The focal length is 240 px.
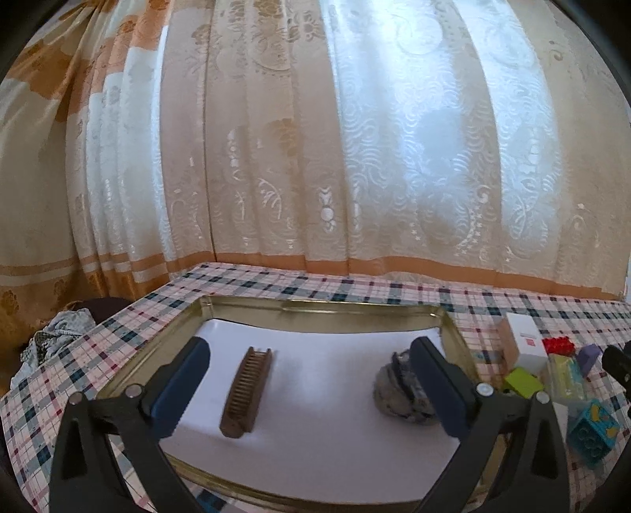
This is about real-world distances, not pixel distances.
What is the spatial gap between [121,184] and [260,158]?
0.427 meters

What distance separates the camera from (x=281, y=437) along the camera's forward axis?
152 millimetres

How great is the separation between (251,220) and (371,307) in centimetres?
32.1

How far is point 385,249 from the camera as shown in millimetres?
417

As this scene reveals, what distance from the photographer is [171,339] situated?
0.222 metres

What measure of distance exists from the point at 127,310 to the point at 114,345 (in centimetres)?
11.1

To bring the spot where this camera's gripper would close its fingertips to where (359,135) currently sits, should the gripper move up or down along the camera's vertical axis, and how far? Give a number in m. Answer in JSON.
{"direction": "up", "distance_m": 0.241}

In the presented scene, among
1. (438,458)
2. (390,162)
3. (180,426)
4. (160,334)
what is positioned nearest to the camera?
(438,458)

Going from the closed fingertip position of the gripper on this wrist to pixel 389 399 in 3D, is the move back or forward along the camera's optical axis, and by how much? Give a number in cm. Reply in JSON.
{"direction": "forward", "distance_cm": 2.9}

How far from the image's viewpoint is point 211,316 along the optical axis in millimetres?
292

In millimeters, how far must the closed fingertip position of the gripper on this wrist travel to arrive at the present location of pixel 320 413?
93

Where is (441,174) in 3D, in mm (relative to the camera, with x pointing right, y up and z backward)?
(216, 156, -329)

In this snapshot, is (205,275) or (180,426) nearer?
(180,426)

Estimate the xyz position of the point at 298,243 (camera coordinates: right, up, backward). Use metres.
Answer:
(-0.020, 0.051, -0.462)

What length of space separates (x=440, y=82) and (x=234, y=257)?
0.537 metres

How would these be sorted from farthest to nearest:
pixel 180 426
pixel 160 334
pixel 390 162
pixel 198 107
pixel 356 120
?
pixel 198 107 > pixel 390 162 > pixel 356 120 > pixel 160 334 > pixel 180 426

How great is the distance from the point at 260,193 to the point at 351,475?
1.465ft

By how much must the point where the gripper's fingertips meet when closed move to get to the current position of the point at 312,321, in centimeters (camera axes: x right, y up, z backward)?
(0.5, -2.4, -14.0)

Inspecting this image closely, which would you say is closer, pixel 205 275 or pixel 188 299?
pixel 188 299

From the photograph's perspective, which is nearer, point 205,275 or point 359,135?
point 359,135

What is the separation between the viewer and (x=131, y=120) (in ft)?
1.394

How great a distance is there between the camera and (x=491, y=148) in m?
0.253

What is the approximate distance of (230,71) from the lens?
1.107 ft

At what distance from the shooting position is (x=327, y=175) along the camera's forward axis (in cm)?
37.3

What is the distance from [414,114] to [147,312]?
1.843 feet

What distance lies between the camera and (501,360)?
0.196m

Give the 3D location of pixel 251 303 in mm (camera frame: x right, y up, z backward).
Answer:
(-68, -40, -279)
